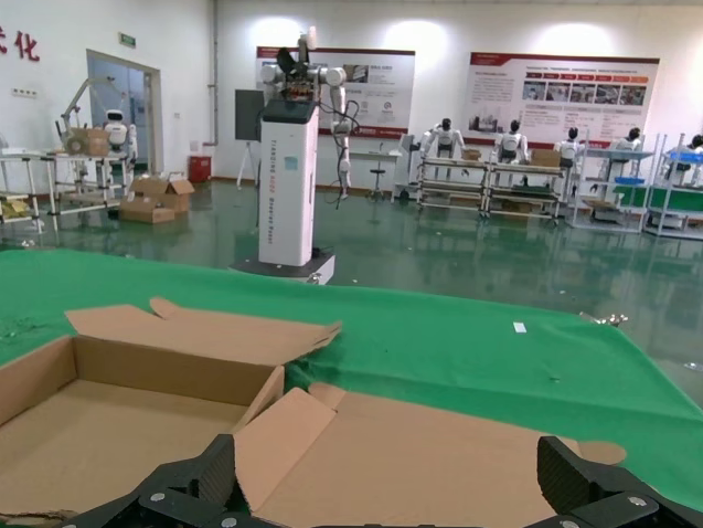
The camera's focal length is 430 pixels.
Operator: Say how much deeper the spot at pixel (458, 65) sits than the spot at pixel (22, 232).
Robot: around 2.15 m
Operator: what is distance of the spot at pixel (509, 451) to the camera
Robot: around 0.41 m
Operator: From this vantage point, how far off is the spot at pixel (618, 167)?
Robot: around 5.64 m
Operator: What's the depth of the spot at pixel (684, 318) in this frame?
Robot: around 2.91 m
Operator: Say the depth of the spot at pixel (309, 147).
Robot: around 2.52 m
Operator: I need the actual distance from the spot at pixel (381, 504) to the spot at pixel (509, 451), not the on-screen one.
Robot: around 0.15 m
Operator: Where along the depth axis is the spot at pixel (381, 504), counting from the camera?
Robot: around 0.33 m
